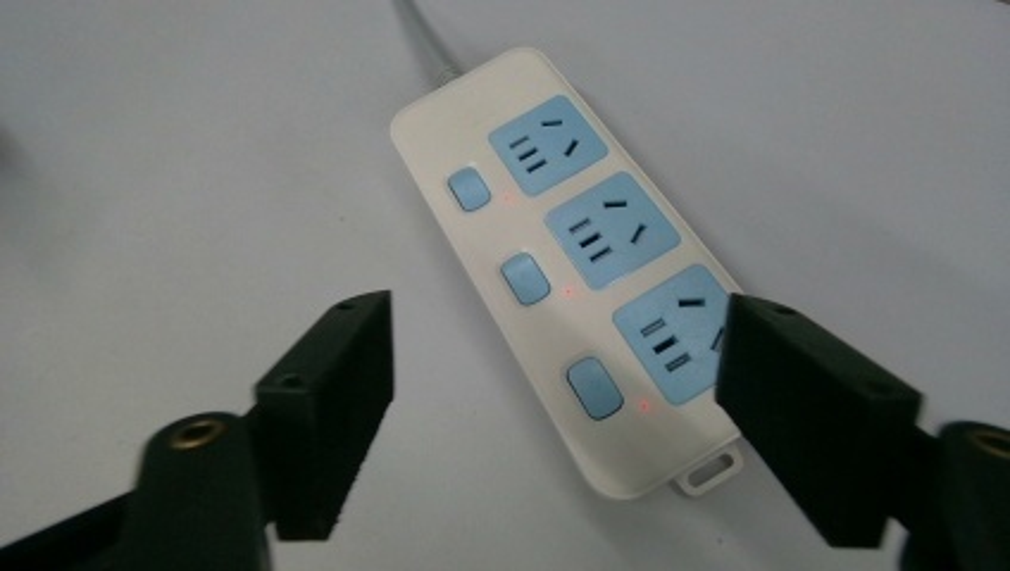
If a short strip of tape had to go all the way around its width, which is it less likely to reach around, the socket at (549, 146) or the power strip?
Answer:
The power strip
If you convert top-origin pixel y to y-up coordinates using y' = height - y, which has the larger y', the blue switch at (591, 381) or the power strip?
Answer:
The power strip
If the arm's fingers were set just wide enough for the power strip, would they be too narrow for the socket?
Answer:
No
If a printer prints this photo starting from its bottom edge, which of the socket or the blue switch gets printed first?
Answer:
The blue switch
